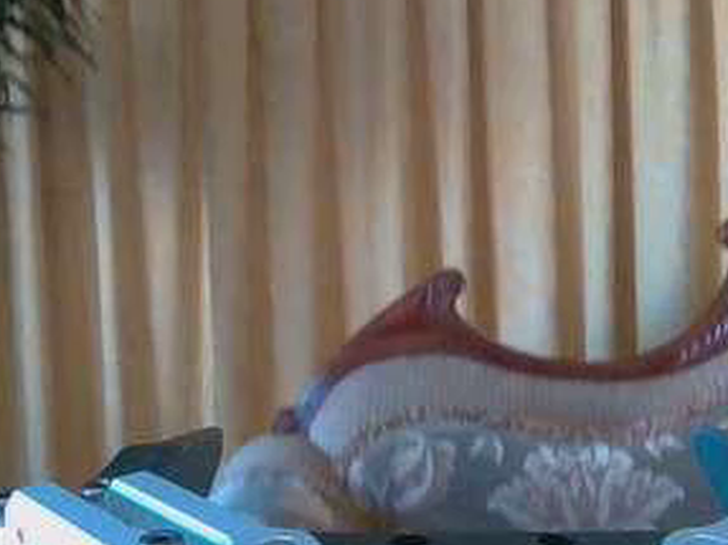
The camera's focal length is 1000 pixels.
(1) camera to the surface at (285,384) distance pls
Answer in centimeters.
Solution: 253.2 cm
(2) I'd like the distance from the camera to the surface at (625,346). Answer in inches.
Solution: 95.8 in
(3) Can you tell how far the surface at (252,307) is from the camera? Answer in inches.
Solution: 99.4 in
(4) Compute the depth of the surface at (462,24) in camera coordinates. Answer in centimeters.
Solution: 239.5 cm
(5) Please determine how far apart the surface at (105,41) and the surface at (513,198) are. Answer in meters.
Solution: 1.080 m
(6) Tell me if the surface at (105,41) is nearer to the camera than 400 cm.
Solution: yes
